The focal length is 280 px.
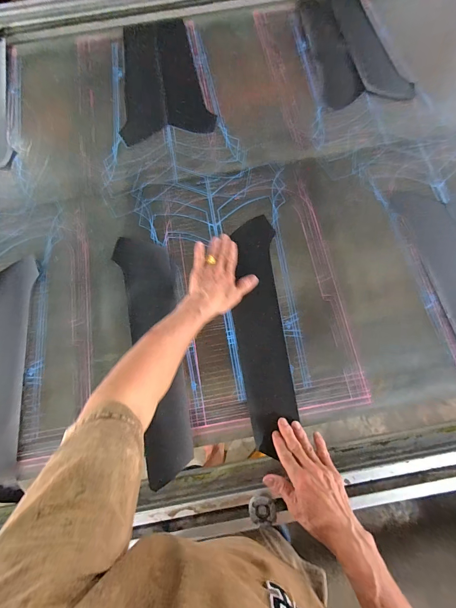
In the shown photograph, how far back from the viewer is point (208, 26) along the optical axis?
2.464 ft

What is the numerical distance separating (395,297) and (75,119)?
82.2 centimetres

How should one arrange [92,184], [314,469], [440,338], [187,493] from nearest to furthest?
[314,469] → [187,493] → [440,338] → [92,184]

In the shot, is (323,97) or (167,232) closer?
(167,232)

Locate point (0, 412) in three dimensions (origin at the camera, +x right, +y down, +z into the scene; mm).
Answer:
(-415, 198, 511)

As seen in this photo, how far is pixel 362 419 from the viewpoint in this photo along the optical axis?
45.44 inches

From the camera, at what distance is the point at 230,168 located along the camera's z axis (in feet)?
2.099

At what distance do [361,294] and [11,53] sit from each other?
1.046 metres

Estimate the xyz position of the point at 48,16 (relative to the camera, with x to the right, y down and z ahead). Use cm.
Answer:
(-49.3, -78.8, 76.8)

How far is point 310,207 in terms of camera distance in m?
0.607

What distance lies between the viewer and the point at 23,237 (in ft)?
1.964

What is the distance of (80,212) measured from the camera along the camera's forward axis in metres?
0.607

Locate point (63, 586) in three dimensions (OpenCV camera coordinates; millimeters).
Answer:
(-95, 163, 161)

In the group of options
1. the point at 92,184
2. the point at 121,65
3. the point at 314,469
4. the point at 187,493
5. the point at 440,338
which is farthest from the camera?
the point at 121,65

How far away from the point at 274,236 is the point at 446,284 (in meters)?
0.347

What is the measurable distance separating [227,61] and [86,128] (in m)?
0.395

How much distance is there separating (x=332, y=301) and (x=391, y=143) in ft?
1.363

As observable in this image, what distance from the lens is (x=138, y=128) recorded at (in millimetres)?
670

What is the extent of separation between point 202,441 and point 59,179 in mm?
630

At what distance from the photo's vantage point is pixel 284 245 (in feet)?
1.927

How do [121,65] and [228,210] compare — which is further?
[121,65]

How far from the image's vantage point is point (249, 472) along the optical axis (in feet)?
1.548

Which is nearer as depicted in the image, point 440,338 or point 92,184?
point 440,338
